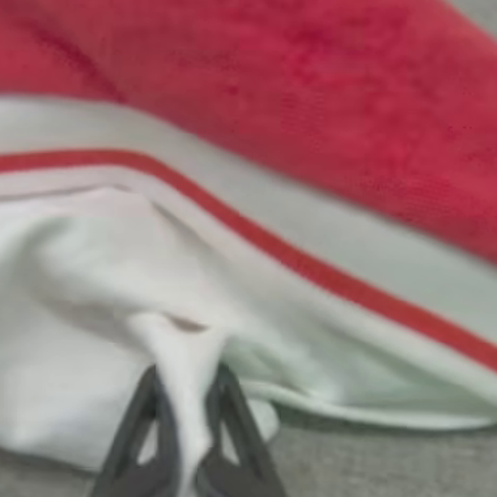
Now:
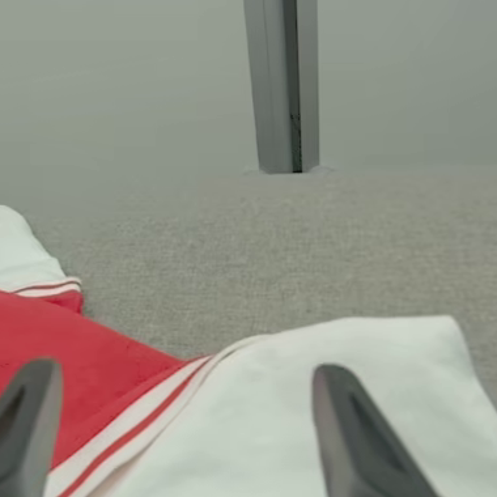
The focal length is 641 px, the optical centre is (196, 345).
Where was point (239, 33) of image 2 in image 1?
out of view
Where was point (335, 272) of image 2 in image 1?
out of view
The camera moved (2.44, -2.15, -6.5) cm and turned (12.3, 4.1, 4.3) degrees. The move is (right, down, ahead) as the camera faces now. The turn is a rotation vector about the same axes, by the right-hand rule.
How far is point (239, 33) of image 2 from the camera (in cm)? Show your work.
Same point in image 1: out of view, so can't triangulate
Depth by eye ≈ 60.4 cm
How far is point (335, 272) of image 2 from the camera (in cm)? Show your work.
Same point in image 1: out of view, so can't triangulate
Depth by eye ≈ 26.7 cm
